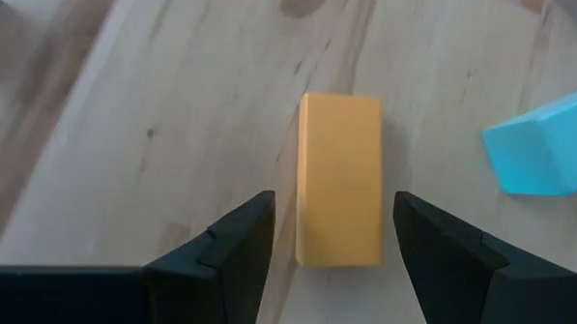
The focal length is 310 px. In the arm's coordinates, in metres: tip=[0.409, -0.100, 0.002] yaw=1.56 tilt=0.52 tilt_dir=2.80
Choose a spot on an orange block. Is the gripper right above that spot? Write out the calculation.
Orange block: at (338, 180)
Going straight down, the gripper lands at: (340, 207)
Error right in the picture ≈ 0.000 m
Error up in the picture ≈ 0.009 m
Picture right, in the arm's axes = (cos(yaw), sin(yaw)) = (cos(1.56), sin(1.56)) = (0.011, 1.000)
Picture up, in the arm's axes = (-sin(yaw), cos(yaw)) = (-1.000, 0.011)
Move = error right × picture right + error up × picture up = 0.000 × (0.011, 1.000) + 0.009 × (-1.000, 0.011) = (-0.009, 0.000) m
Target = tip + move = (0.409, -0.100) + (-0.009, 0.000) = (0.400, -0.100) m
Distance to move = √((-0.009)² + 0.000²) = 0.009 m
Lined up (within 0.02 m)? 0.009 < 0.02, so yes
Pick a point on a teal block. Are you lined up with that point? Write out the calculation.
Teal block: at (556, 150)
Going straight down, the gripper lands at: (340, 207)
Error right in the picture ≈ 0.077 m
Error up in the picture ≈ 0.019 m
Picture right, in the arm's axes = (cos(yaw), sin(yaw)) = (cos(1.56), sin(1.56)) = (0.011, 1.000)
Picture up, in the arm's axes = (-sin(yaw), cos(yaw)) = (-1.000, 0.011)
Move = error right × picture right + error up × picture up = 0.077 × (0.011, 1.000) + 0.019 × (-1.000, 0.011) = (-0.018, 0.077) m
Target = tip + move = (0.409, -0.100) + (-0.018, 0.077) = (0.391, -0.023) m
Distance to move = √((-0.018)² + 0.077²) = 0.079 m
Lined up (within 0.02 m)? 0.079 ≥ 0.02, so no
